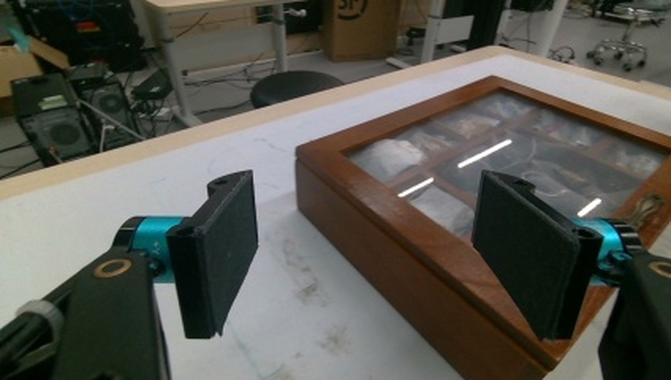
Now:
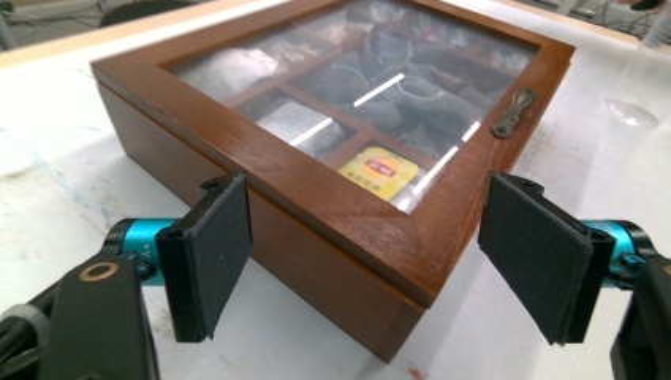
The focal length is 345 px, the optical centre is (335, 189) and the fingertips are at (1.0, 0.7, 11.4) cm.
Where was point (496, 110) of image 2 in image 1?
[619, 212]
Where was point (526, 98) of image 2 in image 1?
[651, 206]
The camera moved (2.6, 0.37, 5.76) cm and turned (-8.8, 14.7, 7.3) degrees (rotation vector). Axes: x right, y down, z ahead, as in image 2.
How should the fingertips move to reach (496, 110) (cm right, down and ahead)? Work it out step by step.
Same point in image 1: (619, 212)
Lens distortion: small, but the parallax is too slight for a reliable depth
Depth ≈ 18.1 cm
Right of the camera = (x - centre x) × depth / focal length = (496 - 335) × 18.1 / 345 = 8.4 cm
Down from the camera = (y - centre y) × depth / focal length = (110 - 189) × 18.1 / 345 = -4.1 cm
Offset = (right, down, depth) - fingertips = (8.4, -4.1, 18.1) - (1.0, 0.7, 11.4) = (7.4, -4.8, 6.7) cm
Would the fingertips close on that exact spot? no
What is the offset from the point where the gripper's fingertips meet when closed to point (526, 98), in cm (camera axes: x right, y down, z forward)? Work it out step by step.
Same point in image 1: (651, 206)
Lens distortion: small
Corrected for the turn = (651, 206) rotated by (8.8, -14.7, -7.3) degrees = (516, 125)
Disparity in y = 125 - 98 = 27 px
Pixels from centre = 125 - 189 = -64 px
Depth = (focal length × move down - pixels from centre × move ahead) / disparity = (345 × 0.37 - (-64) × 5.76) / 27 = (127.65 - (-368.64)) / 27 = 496.29 / 27 = 18.4 cm
Right of the camera = (x - centre x) × depth / focal length = (526 - 335) × 18.4 / 345 = 10.2 cm
Down from the camera = (y - centre y) × depth / focal length = (98 - 189) × 18.4 / 345 = -4.9 cm
Offset = (right, down, depth) - fingertips = (10.2, -4.9, 18.4) - (1.0, 0.7, 11.4) = (9.2, -5.6, 7.0) cm
Would the fingertips close on that exact spot? no
